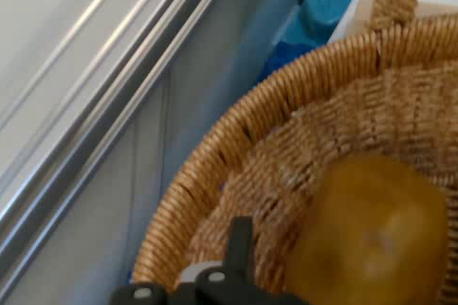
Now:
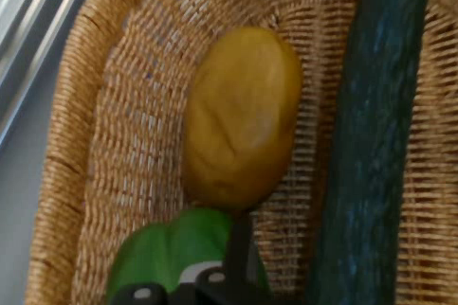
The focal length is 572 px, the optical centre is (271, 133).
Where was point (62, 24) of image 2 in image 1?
[123, 124]
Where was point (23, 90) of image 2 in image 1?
[67, 195]
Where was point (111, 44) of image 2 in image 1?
[202, 215]
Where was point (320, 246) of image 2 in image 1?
out of view
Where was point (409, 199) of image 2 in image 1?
out of view
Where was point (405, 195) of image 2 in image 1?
out of view
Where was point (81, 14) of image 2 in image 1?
[177, 182]
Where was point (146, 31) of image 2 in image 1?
[241, 196]
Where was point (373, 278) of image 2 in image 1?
out of view
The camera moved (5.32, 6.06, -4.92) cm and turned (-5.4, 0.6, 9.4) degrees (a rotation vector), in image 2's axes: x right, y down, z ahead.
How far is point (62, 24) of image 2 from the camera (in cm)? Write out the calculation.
Same point in image 1: (123, 124)
Lens distortion: small
With the camera's turn undone = (123, 124) rotated by (5.4, -0.6, -9.4) degrees = (112, 95)
Shift in y = 95 − 24 = 71 px
Pixels from centre = 95 − 133 = -38 px
Depth = (focal length × move down − pixels from centre × move ahead) ÷ shift = (572 × 6.06 − (-38) × (-4.92)) ÷ 71 = (3466.32 − 186.96) ÷ 71 = 3279.36 ÷ 71 = 46.2 cm
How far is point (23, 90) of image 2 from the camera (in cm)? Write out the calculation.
Same point in image 1: (67, 195)
Lens distortion: small
With the camera's turn undone = (67, 195) rotated by (5.4, -0.6, -9.4) degrees = (70, 174)
Shift in y = 174 − 90 = 84 px
Pixels from centre = 174 − 133 = 41 px
Depth = (focal length × move down − pixels from centre × move ahead) ÷ shift = (572 × 6.06 − 41 × (-4.92)) ÷ 84 = (3466.32 − (-201.72)) ÷ 84 = 3668.04 ÷ 84 = 43.7 cm
